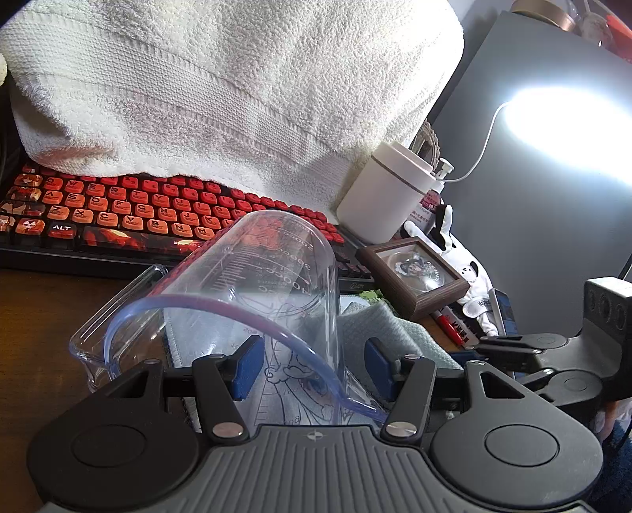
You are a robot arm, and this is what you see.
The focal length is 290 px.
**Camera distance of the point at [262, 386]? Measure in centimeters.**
15.5 centimeters

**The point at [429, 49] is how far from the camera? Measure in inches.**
12.6 inches

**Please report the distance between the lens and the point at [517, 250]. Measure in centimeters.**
43.3 centimeters

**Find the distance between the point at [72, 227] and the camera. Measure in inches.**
5.2 inches

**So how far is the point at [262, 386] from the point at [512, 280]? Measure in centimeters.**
47.5 centimeters

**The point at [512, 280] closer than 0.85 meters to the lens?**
yes

